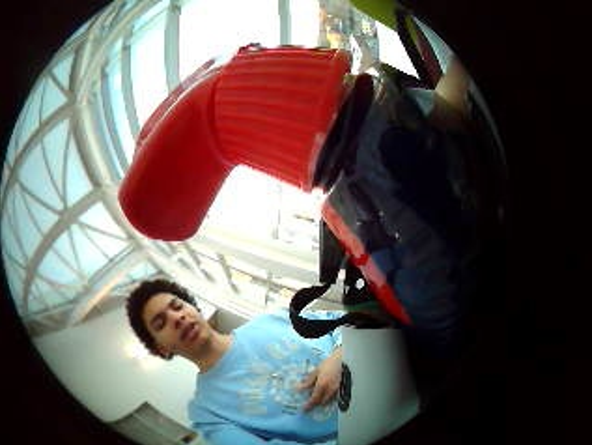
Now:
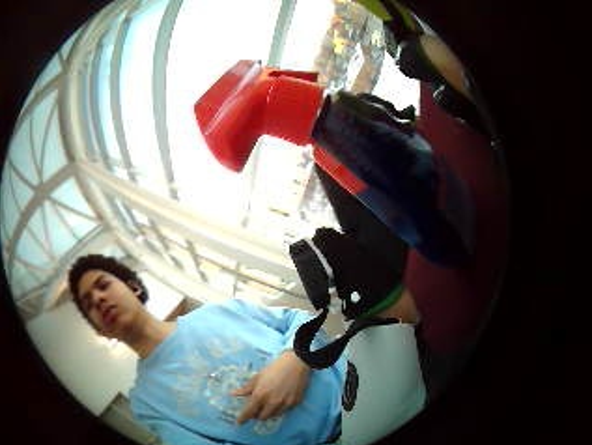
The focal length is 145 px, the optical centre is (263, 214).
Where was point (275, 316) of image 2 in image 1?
[322, 319]
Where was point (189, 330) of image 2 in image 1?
[249, 339]
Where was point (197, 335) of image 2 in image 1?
[257, 343]
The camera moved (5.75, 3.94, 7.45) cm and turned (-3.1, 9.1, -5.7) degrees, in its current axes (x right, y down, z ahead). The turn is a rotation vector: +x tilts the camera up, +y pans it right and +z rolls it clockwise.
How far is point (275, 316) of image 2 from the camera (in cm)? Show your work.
In image 1: (322, 319)
Lens distortion: too large to triangulate
Estimated depth ~ 36.7 cm
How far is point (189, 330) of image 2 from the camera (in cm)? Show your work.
In image 1: (249, 339)
Lens distortion: too large to triangulate
Estimated depth ~ 28.7 cm
